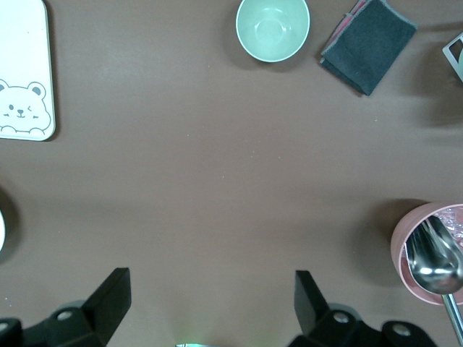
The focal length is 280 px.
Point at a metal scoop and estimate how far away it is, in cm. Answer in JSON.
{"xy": [435, 256], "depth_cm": 51.2}
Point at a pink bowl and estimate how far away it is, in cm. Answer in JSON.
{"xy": [412, 220], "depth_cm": 49.6}
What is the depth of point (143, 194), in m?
0.570
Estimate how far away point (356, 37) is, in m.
0.479
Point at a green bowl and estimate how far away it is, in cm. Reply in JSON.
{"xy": [272, 27], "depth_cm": 48.6}
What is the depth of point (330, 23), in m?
0.493
